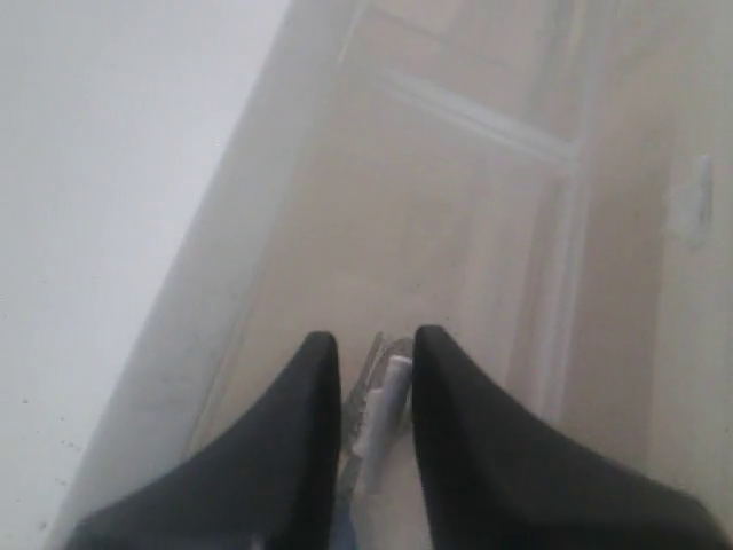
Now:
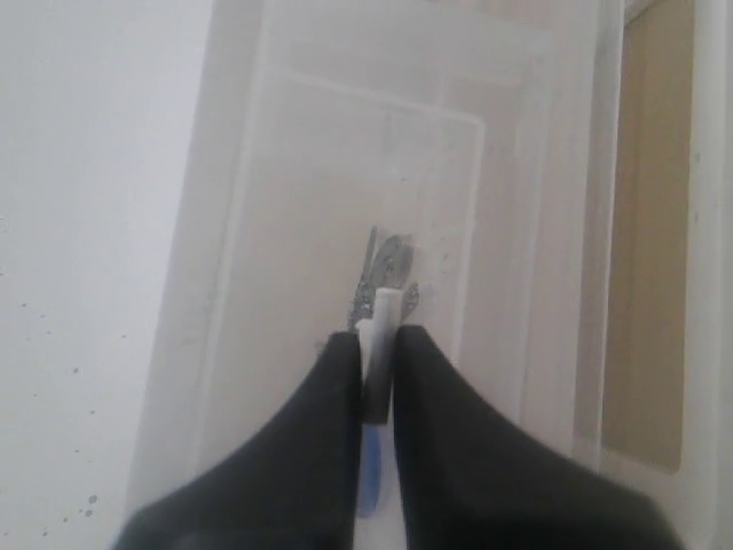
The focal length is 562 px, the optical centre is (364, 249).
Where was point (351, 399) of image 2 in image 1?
on the gripper
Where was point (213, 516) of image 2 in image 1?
on the gripper
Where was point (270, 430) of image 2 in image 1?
on the gripper
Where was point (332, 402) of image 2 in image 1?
on the gripper
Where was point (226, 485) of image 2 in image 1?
on the gripper
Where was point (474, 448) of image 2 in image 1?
on the gripper
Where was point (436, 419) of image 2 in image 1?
on the gripper
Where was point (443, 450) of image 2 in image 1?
on the gripper
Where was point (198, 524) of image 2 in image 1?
on the gripper
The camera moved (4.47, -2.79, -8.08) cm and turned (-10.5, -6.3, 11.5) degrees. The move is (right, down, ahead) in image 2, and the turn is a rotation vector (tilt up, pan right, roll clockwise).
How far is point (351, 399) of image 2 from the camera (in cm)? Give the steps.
Same point in image 1: it moves with the camera, so can't triangulate
Estimated depth ≈ 9.1 cm
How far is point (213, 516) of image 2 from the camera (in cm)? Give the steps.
Same point in image 1: it moves with the camera, so can't triangulate
Estimated depth ≈ 5.4 cm
